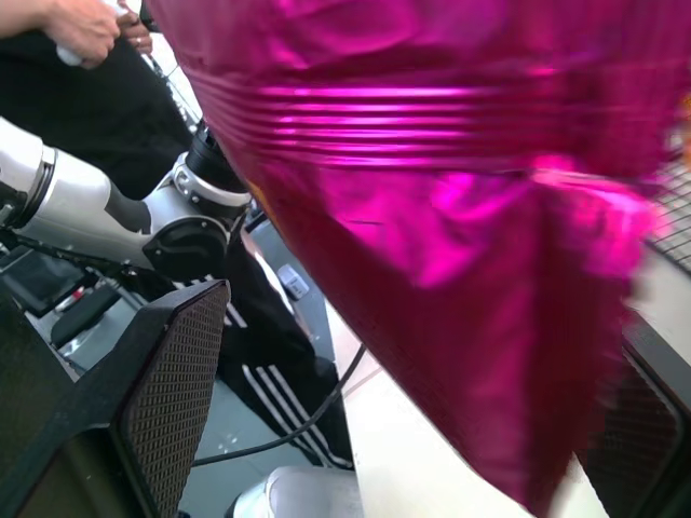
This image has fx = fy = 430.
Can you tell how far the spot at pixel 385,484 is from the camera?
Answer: I'd estimate 27.3 cm.
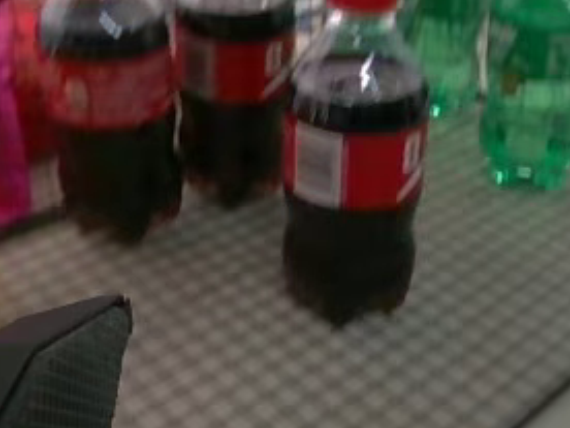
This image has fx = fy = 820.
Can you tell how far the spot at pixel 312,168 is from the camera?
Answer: I'd estimate 32.8 cm.
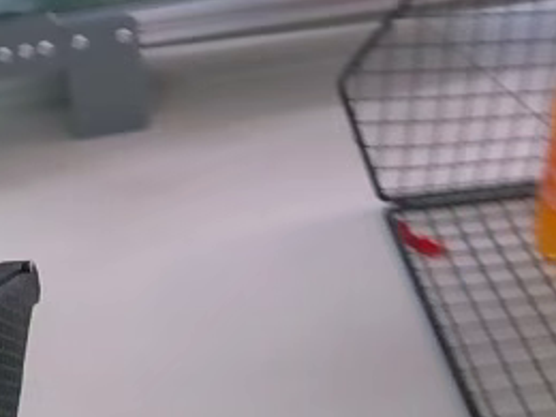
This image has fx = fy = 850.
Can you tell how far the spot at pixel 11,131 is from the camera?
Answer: I'd estimate 49.6 cm.
